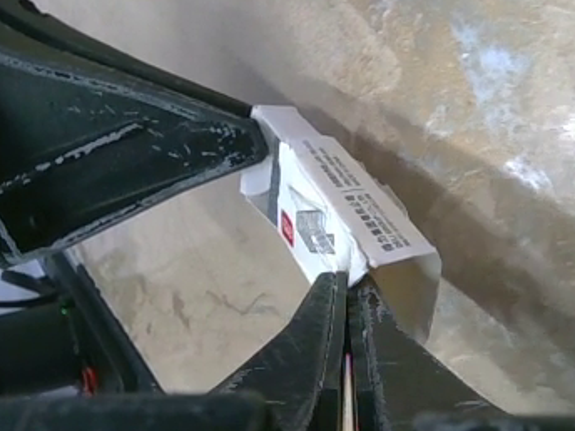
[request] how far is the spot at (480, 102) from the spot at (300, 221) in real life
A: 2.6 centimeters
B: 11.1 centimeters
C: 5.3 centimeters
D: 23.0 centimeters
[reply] C
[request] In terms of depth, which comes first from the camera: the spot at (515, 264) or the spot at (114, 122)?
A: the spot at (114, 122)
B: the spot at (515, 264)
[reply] B
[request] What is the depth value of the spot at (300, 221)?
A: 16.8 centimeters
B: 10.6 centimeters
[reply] A
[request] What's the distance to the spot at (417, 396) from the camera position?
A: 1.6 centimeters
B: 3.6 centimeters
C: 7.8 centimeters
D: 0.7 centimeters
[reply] C
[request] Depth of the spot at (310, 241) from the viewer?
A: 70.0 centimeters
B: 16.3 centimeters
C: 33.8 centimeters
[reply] B
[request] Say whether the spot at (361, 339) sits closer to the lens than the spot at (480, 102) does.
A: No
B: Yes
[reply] B
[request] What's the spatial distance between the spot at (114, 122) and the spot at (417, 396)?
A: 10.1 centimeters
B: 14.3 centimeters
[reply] B
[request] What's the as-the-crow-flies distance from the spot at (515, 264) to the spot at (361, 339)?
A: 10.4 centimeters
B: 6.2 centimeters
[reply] B
